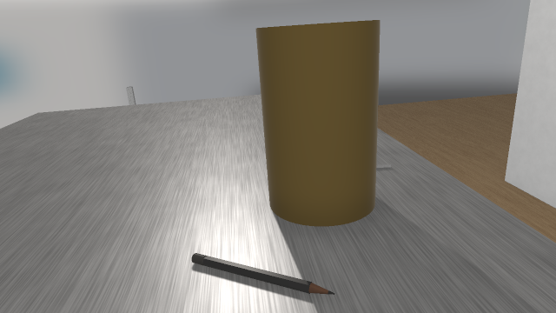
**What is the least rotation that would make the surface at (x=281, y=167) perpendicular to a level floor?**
0 deg

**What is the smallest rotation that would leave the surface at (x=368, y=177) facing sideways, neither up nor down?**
0 deg

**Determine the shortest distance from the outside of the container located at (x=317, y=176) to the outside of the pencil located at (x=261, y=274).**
3.6 inches

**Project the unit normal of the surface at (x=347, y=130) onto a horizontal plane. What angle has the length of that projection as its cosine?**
0 deg

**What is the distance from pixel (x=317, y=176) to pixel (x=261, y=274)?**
4.5 inches

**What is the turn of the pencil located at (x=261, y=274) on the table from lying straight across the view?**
26 deg

